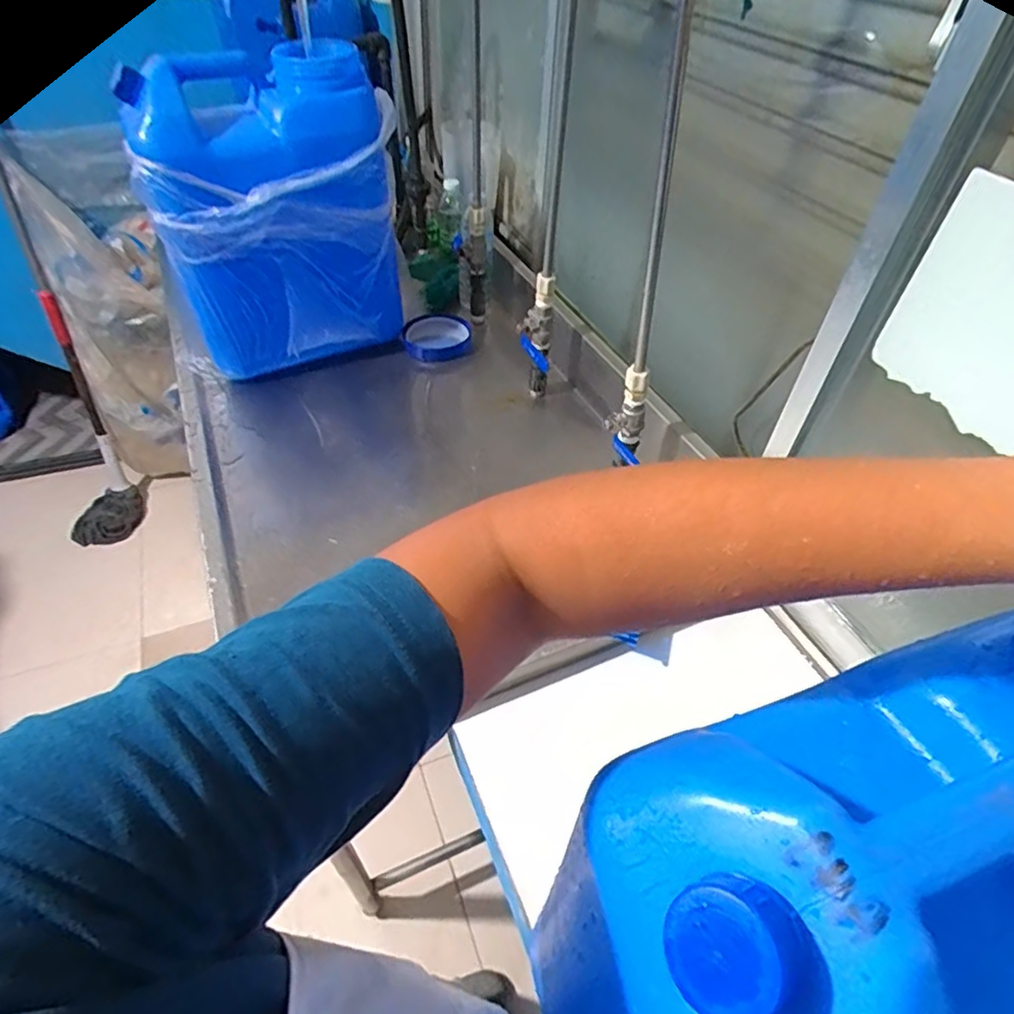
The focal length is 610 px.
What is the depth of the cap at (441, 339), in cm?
111.9
